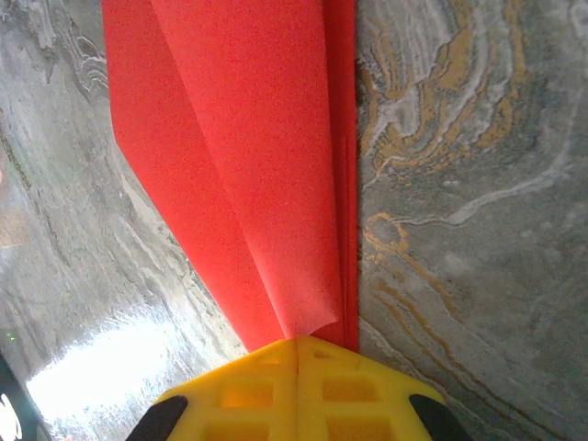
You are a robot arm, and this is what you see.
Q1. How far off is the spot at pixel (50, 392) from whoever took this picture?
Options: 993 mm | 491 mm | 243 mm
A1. 243 mm

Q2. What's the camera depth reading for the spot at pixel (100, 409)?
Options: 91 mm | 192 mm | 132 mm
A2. 192 mm

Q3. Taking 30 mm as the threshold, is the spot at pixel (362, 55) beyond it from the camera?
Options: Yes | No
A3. Yes

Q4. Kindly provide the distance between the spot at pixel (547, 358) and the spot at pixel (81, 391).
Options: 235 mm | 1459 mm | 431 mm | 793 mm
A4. 235 mm

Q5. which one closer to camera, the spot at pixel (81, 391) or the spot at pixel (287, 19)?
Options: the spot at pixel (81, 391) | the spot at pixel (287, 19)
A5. the spot at pixel (287, 19)

